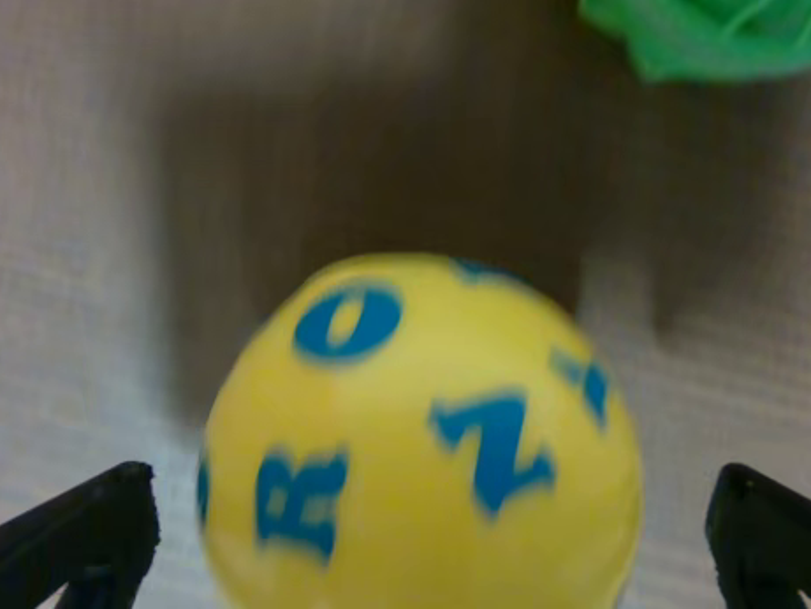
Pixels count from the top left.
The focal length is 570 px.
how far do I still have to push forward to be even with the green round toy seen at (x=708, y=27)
22 millimeters

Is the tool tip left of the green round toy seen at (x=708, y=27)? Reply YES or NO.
YES

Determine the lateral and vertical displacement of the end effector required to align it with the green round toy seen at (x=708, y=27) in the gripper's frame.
right by 43 millimeters, up by 71 millimeters

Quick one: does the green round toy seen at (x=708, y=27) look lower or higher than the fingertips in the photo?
higher

